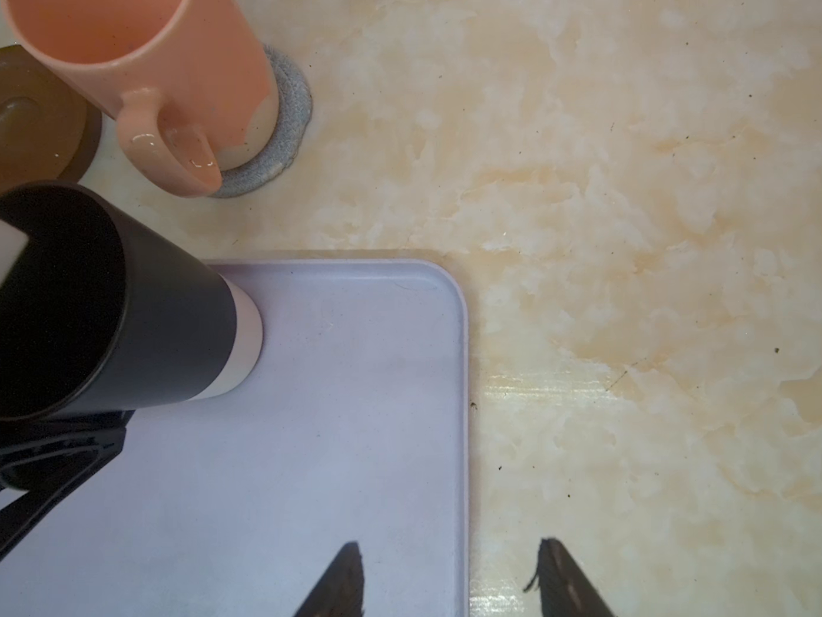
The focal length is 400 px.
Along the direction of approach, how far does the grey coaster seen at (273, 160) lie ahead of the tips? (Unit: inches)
8.7 inches
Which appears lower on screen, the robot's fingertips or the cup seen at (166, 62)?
the robot's fingertips
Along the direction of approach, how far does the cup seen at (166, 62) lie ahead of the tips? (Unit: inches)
5.8 inches
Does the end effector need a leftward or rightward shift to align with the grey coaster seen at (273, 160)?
left
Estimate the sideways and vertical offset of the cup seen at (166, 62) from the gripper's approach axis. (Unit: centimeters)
12.3 centimeters to the left; 11.1 centimeters up
